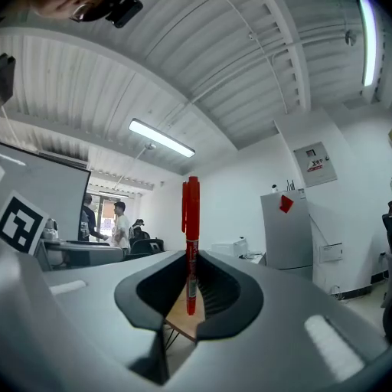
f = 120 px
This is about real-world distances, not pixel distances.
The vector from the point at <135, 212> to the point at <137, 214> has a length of 0.15 m.
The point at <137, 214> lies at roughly 4.63 m from the camera.
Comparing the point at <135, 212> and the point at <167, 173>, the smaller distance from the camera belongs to the point at <167, 173>.
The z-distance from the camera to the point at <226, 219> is 2.09 m.
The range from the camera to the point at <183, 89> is 1.17 m.
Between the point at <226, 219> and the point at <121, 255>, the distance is 2.08 m.
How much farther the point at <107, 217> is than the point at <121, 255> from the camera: 3.92 m.
